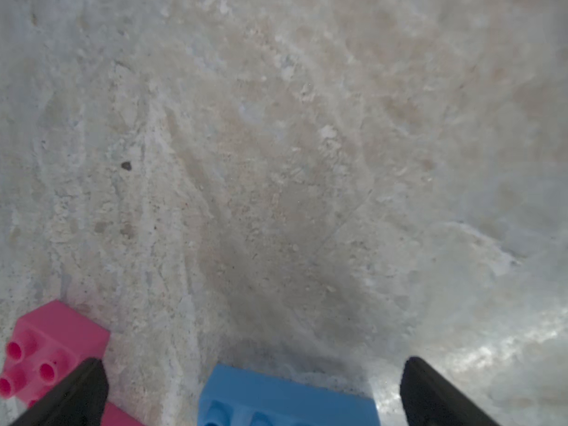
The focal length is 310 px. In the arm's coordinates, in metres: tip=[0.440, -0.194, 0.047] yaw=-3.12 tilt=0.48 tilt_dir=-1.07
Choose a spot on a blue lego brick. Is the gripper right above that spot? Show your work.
Blue lego brick: pixel (268, 420)
Spot straight below the gripper: (272, 323)
Error right in the image ≈ 0.001 m
Error up in the image ≈ -0.025 m
Image right, in the arm's axes = (cos(yaw), sin(yaw)) = (cos(-3.12), sin(-3.12)) = (-1.000, -0.022)
Image up, in the arm's axes = (-sin(yaw), cos(yaw)) = (0.022, -1.000)
Move = error right × image right + error up × image up = 0.001 × (-1.000, -0.022) + (-0.025) × (0.022, -1.000) = (-0.002, 0.025) m
New position = tip + move = (0.440, -0.194) + (-0.002, 0.025) = (0.438, -0.169) m
Distance to move = √((-0.002)² + 0.025²) = 0.025 m
Lined up (within 0.02 m)? 0.025 ≥ 0.02, so no
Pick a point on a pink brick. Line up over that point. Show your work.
Pink brick: pixel (55, 337)
Spot straight below the gripper: (272, 323)
Error right in the image ≈ -0.086 m
Error up in the image ≈ -0.006 m
Image right, in the arm's axes = (cos(yaw), sin(yaw)) = (cos(-3.12), sin(-3.12)) = (-1.000, -0.022)
Image up, in the arm's axes = (-sin(yaw), cos(yaw)) = (0.022, -1.000)
Move = error right × image right + error up × image up = -0.086 × (-1.000, -0.022) + (-0.006) × (0.022, -1.000) = (0.086, 0.008) m
New position = tip + move = (0.440, -0.194) + (0.086, 0.008) = (0.526, -0.186) m
Distance to move = √(0.086² + 0.008²) = 0.086 m
Lined up before moving (within 0.02 m)? 0.086 ≥ 0.02, so no
